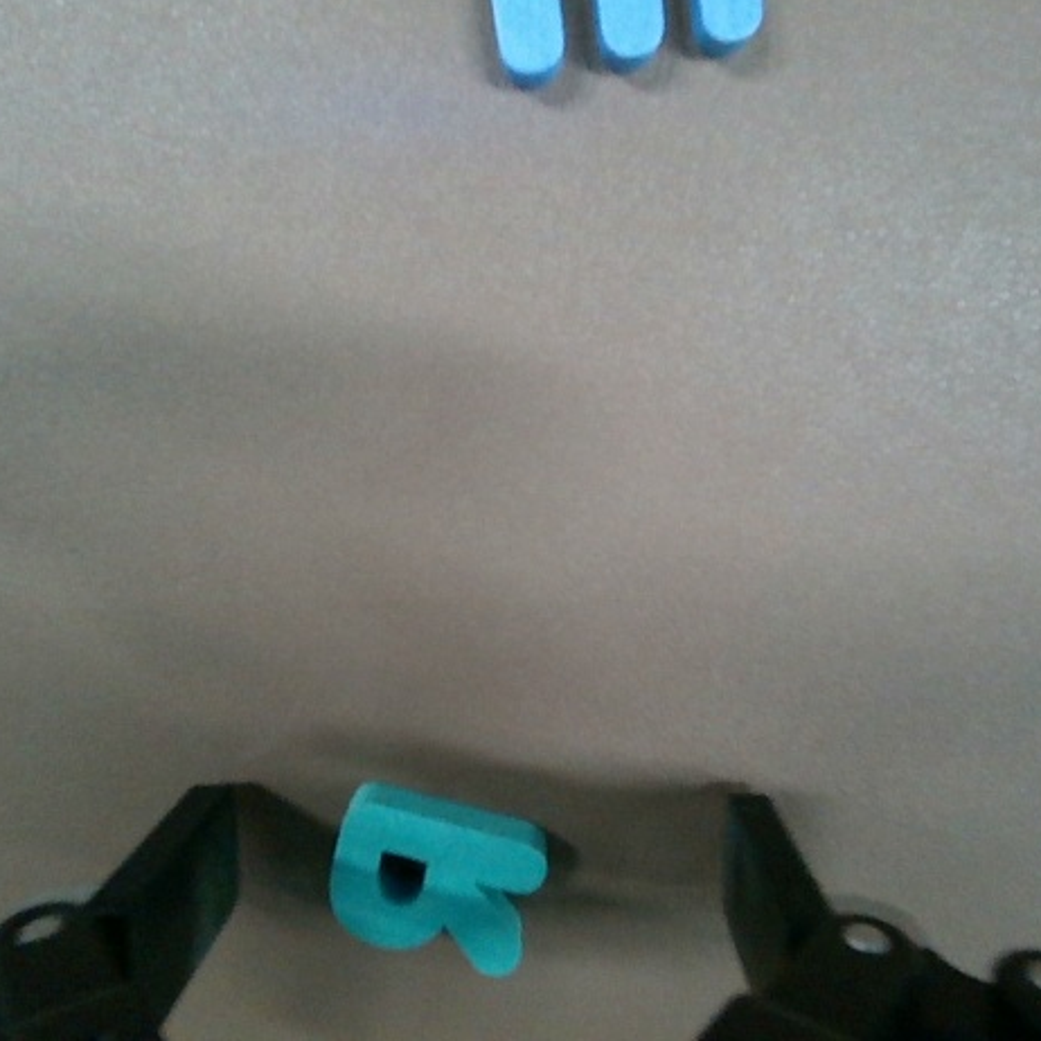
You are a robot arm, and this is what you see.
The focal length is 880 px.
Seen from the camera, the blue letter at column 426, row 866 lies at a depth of 13.8 cm.
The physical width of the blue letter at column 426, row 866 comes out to 2.8 cm.
